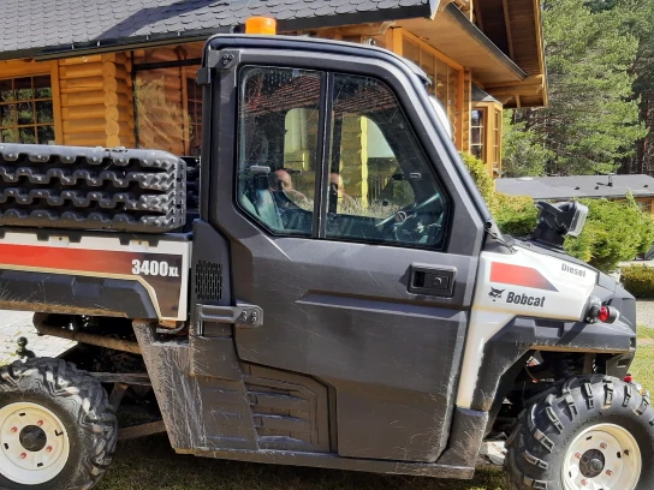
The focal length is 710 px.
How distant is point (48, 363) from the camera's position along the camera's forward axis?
149 inches

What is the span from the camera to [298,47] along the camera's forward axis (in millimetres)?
3553

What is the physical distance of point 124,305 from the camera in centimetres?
359

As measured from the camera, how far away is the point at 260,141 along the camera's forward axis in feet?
11.6

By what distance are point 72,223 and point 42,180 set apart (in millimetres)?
259

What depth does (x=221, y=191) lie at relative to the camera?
3.52 m

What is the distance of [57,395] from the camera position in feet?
11.9

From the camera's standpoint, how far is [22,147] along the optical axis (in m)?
3.54

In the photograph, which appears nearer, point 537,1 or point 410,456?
point 410,456

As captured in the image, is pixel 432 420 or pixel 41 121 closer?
pixel 432 420

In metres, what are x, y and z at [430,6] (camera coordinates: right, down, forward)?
(1.21, -2.79, 8.61)

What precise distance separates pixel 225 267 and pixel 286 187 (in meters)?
0.50

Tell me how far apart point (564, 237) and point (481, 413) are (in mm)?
1208

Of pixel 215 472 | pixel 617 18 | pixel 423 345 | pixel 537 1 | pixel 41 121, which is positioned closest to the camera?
pixel 423 345

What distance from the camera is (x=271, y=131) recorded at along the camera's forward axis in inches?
138

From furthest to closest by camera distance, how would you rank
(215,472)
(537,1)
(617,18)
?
(617,18) → (537,1) → (215,472)

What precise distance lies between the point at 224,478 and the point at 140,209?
173 cm

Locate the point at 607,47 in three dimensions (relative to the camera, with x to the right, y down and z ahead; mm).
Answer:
(14418, -10138, 38230)

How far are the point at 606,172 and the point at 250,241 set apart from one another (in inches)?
1545

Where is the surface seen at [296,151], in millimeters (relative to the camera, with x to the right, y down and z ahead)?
(-154, -456, 3517)

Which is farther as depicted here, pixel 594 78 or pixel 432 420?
pixel 594 78

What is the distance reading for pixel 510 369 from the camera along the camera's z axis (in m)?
3.68

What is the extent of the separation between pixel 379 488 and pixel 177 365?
144cm
